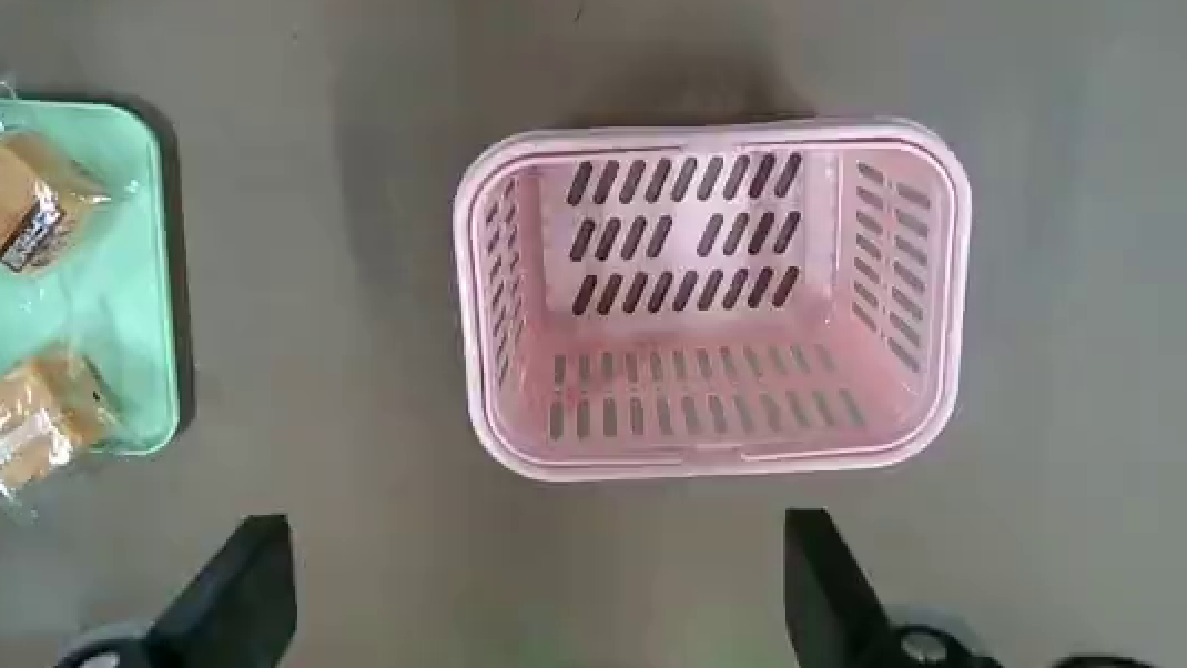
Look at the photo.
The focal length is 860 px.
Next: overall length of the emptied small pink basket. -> 0.27 metres
